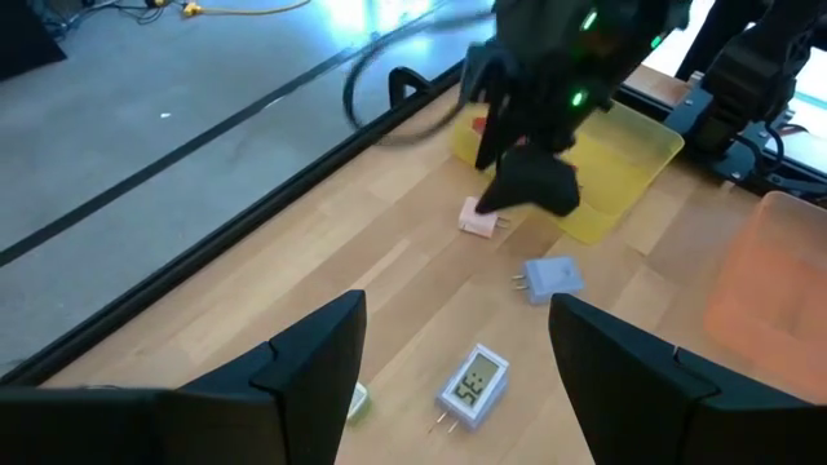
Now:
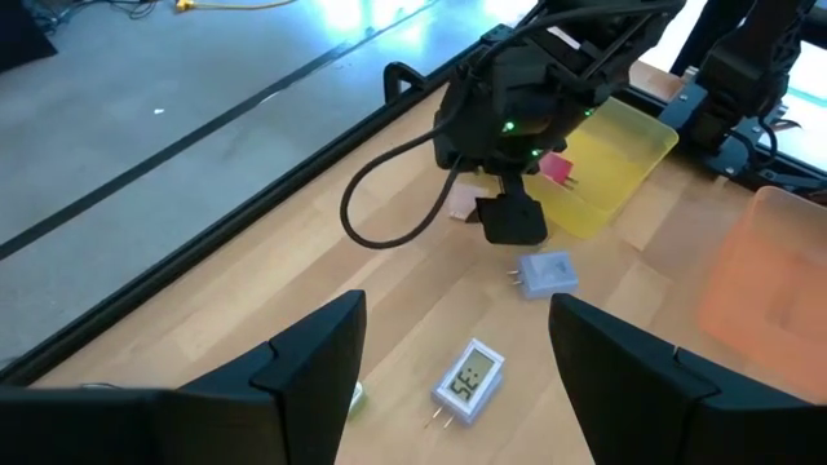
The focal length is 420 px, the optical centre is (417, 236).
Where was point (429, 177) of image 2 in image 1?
[434, 182]
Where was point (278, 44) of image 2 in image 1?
[283, 49]
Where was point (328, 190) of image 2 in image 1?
[334, 194]
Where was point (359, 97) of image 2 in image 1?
[365, 100]
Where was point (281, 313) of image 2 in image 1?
[285, 316]
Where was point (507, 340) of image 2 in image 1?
[511, 345]
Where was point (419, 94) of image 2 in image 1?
[424, 99]
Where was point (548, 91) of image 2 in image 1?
moved
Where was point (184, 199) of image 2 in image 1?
[189, 203]
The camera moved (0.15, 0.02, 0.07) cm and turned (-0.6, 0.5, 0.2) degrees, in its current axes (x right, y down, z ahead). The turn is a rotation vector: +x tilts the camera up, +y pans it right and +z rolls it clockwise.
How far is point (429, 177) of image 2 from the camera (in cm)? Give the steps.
In image 1: (434, 182)
Lens distortion: small
With the camera's turn undone = (434, 182) rotated by (0.6, -0.5, -0.2) degrees = (430, 177)
Shift in x = 430 - 429 = 1 px, too small to triangulate
Estimated depth ≈ 56.6 cm
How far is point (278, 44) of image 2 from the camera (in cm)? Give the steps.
In image 1: (283, 49)
Lens distortion: small
With the camera's turn undone = (283, 49) rotated by (0.6, -0.5, -0.2) degrees = (278, 44)
Shift in x = 278 - 278 = 0 px, too small to triangulate
Estimated depth ≈ 220.8 cm
